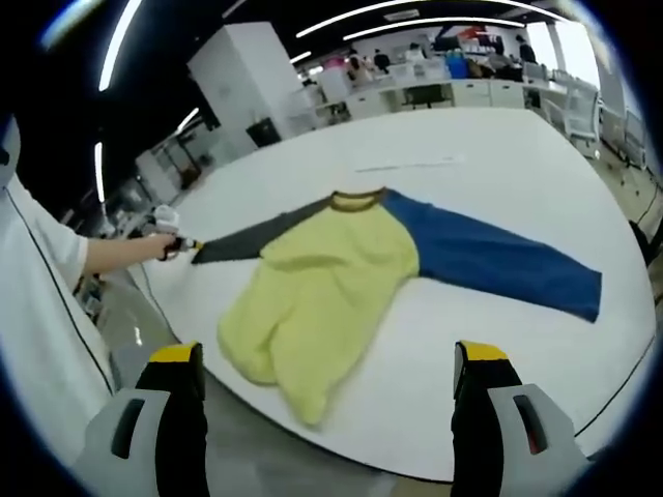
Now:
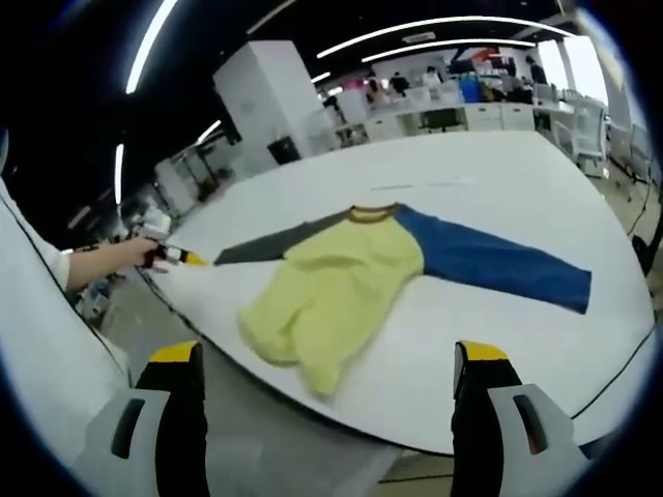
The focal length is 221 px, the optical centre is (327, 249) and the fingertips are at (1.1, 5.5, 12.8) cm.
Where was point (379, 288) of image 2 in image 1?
[369, 292]
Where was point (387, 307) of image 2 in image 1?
[379, 316]
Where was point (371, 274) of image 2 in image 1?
[358, 276]
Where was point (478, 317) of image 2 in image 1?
[481, 328]
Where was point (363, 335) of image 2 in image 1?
[352, 353]
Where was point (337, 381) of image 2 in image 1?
[324, 406]
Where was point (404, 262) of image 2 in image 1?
[396, 260]
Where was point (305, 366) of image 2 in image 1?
[285, 388]
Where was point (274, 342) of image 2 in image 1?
[251, 360]
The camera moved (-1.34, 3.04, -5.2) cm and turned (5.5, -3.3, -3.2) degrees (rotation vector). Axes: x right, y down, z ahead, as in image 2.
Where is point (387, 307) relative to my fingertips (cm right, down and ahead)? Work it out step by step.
Same point in image 1: (379, 316)
Lens distortion: small
Corrected for the turn = (379, 316) rotated by (-5.5, 3.3, 3.2) degrees = (390, 345)
Disparity in y = 345 - 307 = 38 px
Pixels from centre = 345 - 249 = 96 px
Depth = (focal length * move down - pixels from centre * move ahead) / disparity = (221 * 3.04 - 96 * (-5.2)) / 38 = (671.84 - (-499.2)) / 38 = 1171.04 / 38 = 30.8 cm
Right of the camera ~ 8.8 cm
Down from the camera ~ 8.4 cm
From the fingertips = (right, down, depth) - fingertips = (8.8, 8.4, 30.8) - (1.1, 5.5, 12.8) = (7.7, 2.9, 18.0) cm
Between the fingers? no
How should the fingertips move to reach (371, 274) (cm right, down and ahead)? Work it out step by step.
Same point in image 1: (358, 276)
Lens distortion: small
Corrected for the turn = (358, 276) rotated by (-5.5, 3.3, 3.2) degrees = (370, 300)
Disparity in y = 300 - 274 = 26 px
Pixels from centre = 300 - 249 = 51 px
Depth = (focal length * move down - pixels from centre * move ahead) / disparity = (221 * 3.04 - 51 * (-5.2)) / 26 = (671.84 - (-265.2)) / 26 = 937.04 / 26 = 36.0 cm
Right of the camera ~ 7.3 cm
Down from the camera ~ 4.2 cm
From the fingertips = (right, down, depth) - fingertips = (7.3, 4.2, 36.0) - (1.1, 5.5, 12.8) = (6.2, -1.3, 23.2) cm
Between the fingers? no
